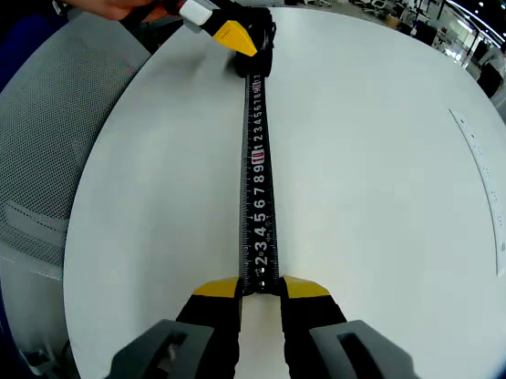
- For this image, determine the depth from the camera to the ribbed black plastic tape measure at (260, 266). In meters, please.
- 0.11 m
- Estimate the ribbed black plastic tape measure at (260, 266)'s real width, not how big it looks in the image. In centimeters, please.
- 2 cm
